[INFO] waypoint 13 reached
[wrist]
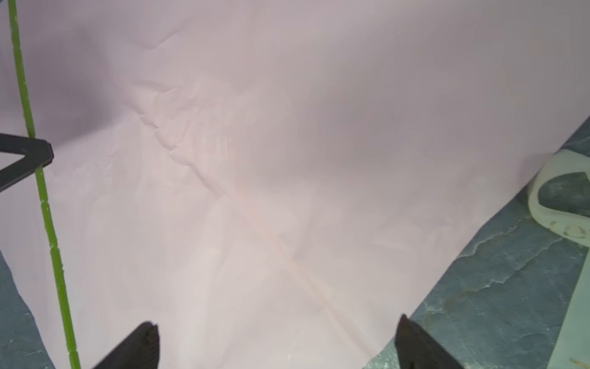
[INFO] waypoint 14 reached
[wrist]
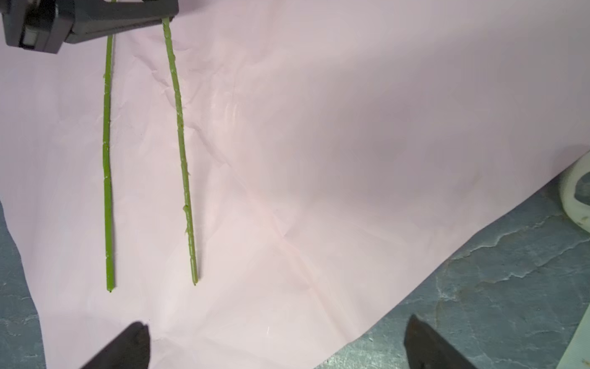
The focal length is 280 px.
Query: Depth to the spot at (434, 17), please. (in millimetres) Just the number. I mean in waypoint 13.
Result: 204
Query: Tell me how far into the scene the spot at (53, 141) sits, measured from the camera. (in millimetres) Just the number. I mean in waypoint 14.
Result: 306
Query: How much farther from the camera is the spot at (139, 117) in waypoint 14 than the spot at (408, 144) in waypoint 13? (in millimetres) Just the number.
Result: 66
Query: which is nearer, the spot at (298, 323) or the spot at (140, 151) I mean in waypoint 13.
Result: spot at (298, 323)
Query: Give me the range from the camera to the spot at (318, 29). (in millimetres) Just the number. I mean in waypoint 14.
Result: 228
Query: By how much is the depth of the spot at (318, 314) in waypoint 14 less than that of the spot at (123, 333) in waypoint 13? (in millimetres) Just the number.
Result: 55
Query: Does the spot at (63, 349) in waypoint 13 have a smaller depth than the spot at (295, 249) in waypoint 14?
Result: no
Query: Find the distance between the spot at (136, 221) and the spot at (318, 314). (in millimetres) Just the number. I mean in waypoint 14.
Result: 188
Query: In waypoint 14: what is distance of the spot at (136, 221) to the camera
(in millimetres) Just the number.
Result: 266
